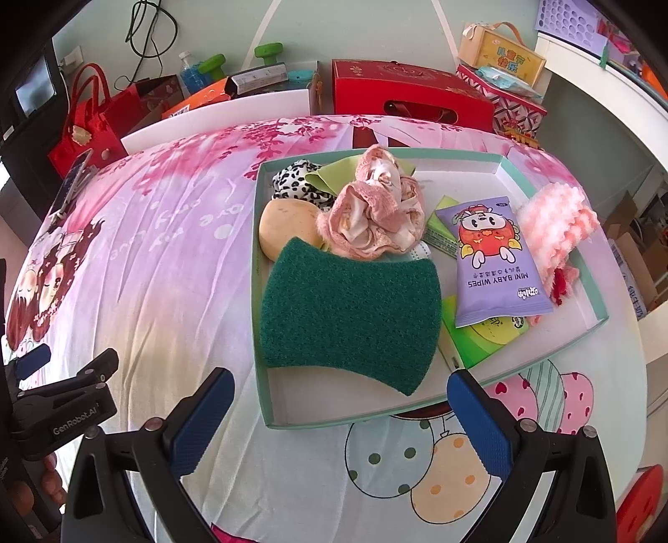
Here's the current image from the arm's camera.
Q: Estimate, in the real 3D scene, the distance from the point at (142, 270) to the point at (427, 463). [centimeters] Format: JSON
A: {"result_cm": 28.7}
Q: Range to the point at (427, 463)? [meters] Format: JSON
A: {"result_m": 0.129}
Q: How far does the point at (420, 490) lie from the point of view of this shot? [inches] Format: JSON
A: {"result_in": 4.8}
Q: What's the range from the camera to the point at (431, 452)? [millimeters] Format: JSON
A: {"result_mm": 132}
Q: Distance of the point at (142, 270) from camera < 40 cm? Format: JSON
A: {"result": true}
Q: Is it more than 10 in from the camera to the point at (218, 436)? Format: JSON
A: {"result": false}
